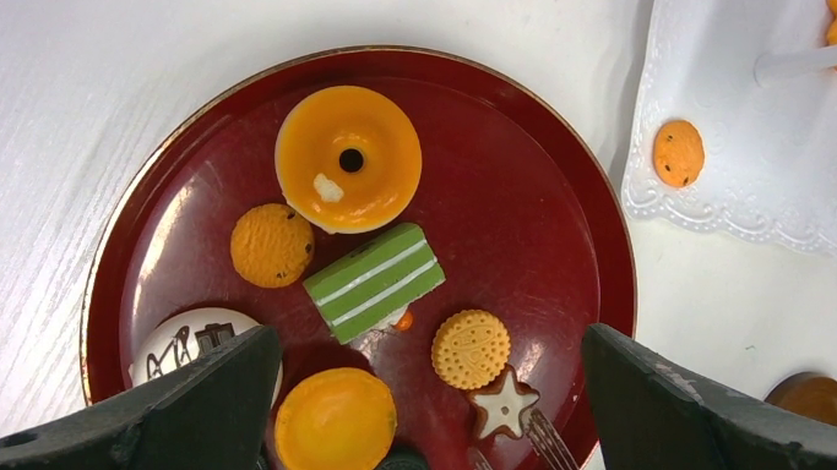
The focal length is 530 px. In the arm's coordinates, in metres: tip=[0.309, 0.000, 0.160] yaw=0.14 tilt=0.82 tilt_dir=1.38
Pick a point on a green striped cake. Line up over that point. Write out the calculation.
Green striped cake: at (386, 273)
Where the gripper would land: (351, 278)
Offset right in the image ≈ 0.017 m
Offset up in the image ≈ 0.002 m
Image right, in the arm's axes = (cos(yaw), sin(yaw)) = (cos(0.14), sin(0.14)) = (0.990, 0.140)
Image up, in the arm's axes = (-sin(yaw), cos(yaw)) = (-0.140, 0.990)
Move = offset right · image right + offset up · image up = 0.017 · (0.990, 0.140) + 0.002 · (-0.140, 0.990) = (0.017, 0.004) m
Goal = tip + move = (0.309, 0.000) + (0.017, 0.004) = (0.326, 0.004) m
Length of the move = √(0.017² + 0.004²) = 0.017 m
Already lined up (within 0.02 m)? 0.017 < 0.02, so yes
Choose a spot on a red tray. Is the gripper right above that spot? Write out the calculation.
Red tray: at (512, 208)
Where the gripper would land: (351, 278)
Offset right in the image ≈ 0.103 m
Offset up in the image ≈ 0.034 m
Image right, in the arm's axes = (cos(yaw), sin(yaw)) = (cos(0.14), sin(0.14)) = (0.990, 0.140)
Image up, in the arm's axes = (-sin(yaw), cos(yaw)) = (-0.140, 0.990)
Move = offset right · image right + offset up · image up = 0.103 · (0.990, 0.140) + 0.034 · (-0.140, 0.990) = (0.097, 0.048) m
Goal = tip + move = (0.309, 0.000) + (0.097, 0.048) = (0.406, 0.048) m
Length of the move = √(0.097² + 0.048²) = 0.108 m
Lined up (within 0.02 m)? 0.108 ≥ 0.02, so no
